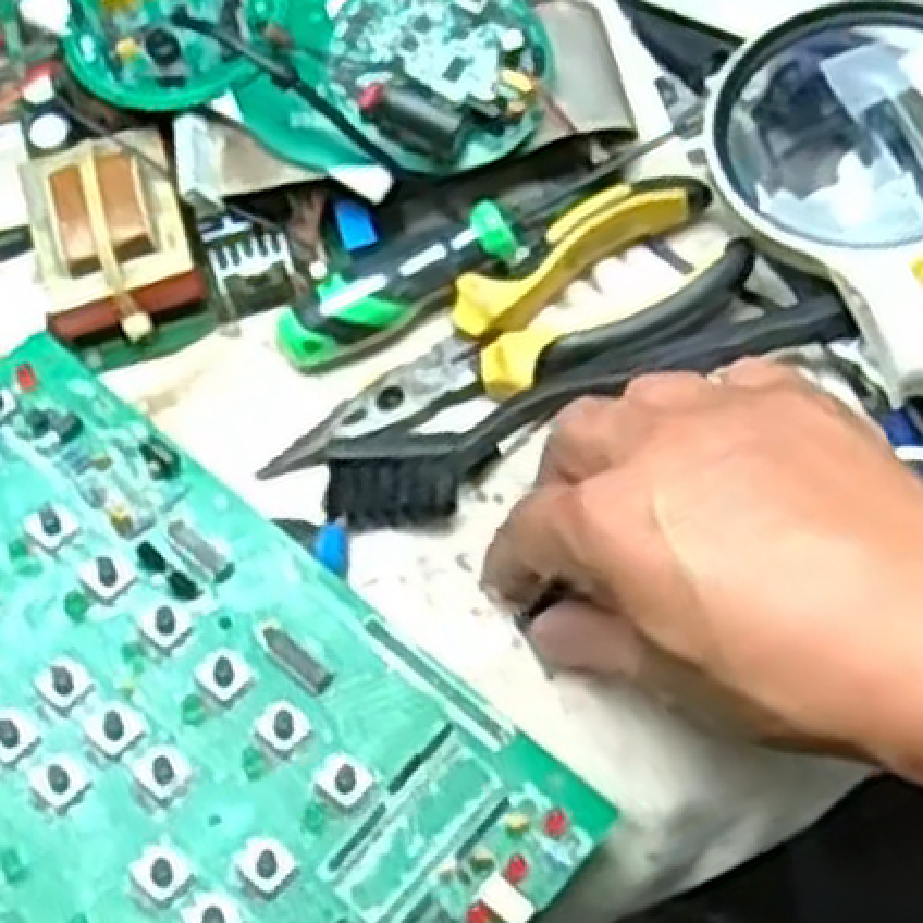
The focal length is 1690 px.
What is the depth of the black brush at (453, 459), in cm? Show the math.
Edges: (325, 503), (853, 334)
Real span across the line of sight ≈ 16.6 cm
Span in pixels = √((853 − 325)² + (503 − 334)²) = 554 px
Distance = focal length × real span ÷ span in pixels = 1690 × 16.6 ÷ 554 = 50.6 cm
